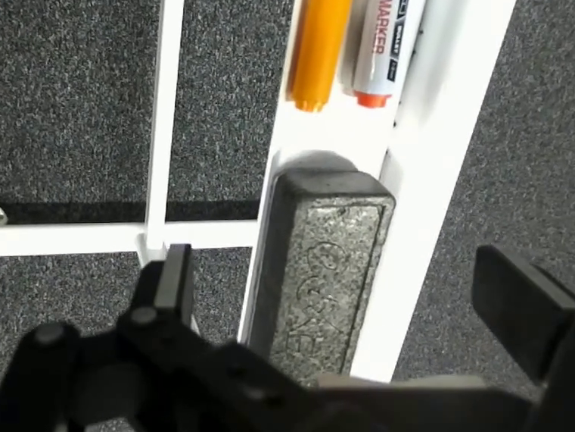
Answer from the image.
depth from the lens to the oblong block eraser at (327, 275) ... 25.0 cm
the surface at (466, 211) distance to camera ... 144.4 cm
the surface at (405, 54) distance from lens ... 23.0 cm
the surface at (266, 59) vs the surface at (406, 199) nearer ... the surface at (406, 199)
